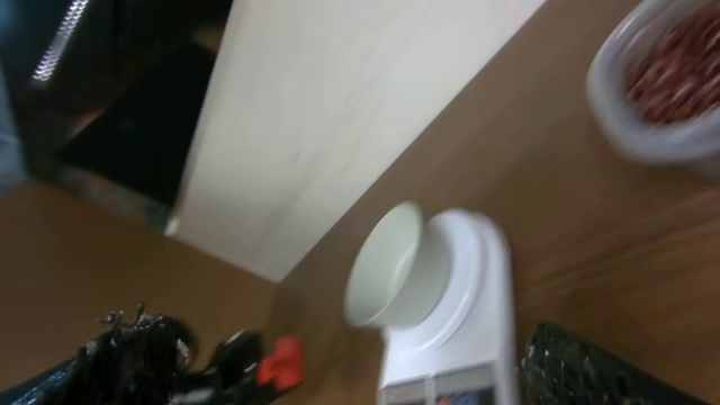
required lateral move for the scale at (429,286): right
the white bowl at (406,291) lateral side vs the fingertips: right
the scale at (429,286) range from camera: 29.7 centimetres
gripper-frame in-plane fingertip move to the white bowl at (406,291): right by 3.8 centimetres and down by 11.2 centimetres
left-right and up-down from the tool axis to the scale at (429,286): right by 5.8 centimetres and down by 11.5 centimetres
